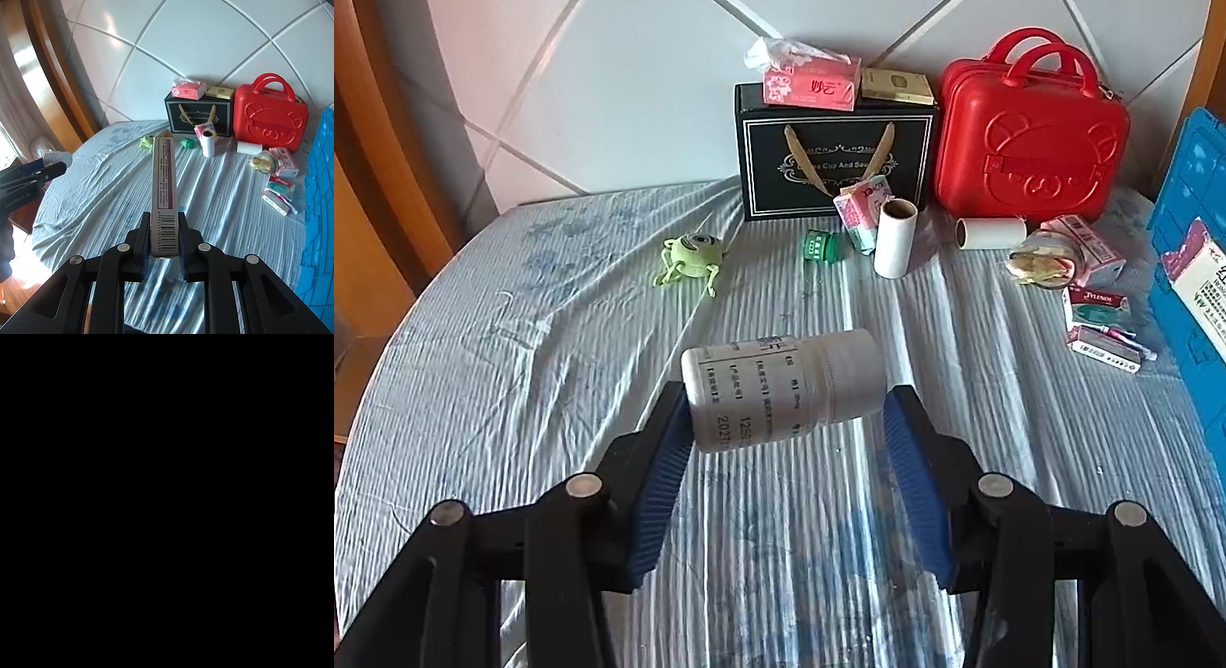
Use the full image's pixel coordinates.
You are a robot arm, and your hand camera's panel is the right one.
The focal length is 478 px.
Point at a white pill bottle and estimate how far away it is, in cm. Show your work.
Position in the image: (778, 384)
Endpoints: (689, 404), (884, 364)
Span in pixels = sqrt((884 - 689)^2 + (404 - 364)^2) = 199 px
Real span ≈ 5.0 cm
Distance = focal length * real span / span in pixels = 478 * 5.0 / 199 = 12.0 cm
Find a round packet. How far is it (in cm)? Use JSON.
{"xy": [1043, 260], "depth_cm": 58.5}
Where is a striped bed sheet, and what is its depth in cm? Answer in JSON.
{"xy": [553, 369], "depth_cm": 52.8}
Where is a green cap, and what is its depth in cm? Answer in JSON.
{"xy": [821, 246], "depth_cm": 62.8}
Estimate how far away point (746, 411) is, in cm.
10.8
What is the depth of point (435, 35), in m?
0.548
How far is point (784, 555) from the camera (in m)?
0.376
